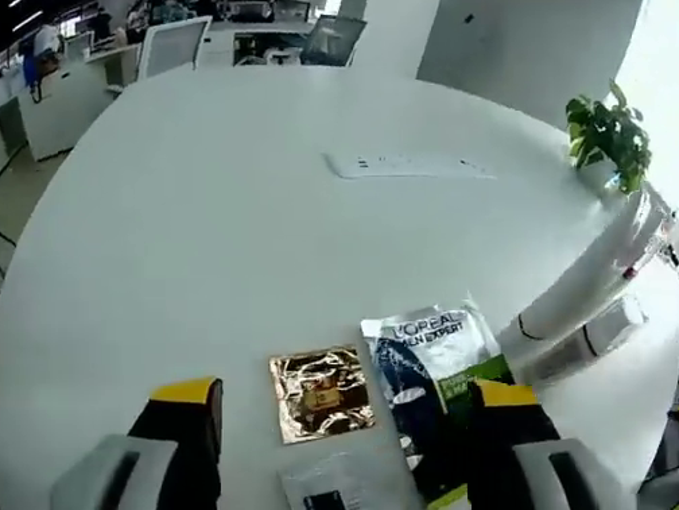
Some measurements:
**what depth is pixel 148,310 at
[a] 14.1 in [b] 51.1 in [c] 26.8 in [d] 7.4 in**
d

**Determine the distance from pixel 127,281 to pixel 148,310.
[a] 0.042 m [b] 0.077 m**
a

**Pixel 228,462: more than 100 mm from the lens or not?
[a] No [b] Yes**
b

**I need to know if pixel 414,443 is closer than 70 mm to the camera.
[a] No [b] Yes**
a

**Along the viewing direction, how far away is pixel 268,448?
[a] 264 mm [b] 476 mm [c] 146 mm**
c

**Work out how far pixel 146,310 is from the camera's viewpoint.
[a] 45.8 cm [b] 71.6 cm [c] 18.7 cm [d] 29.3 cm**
c

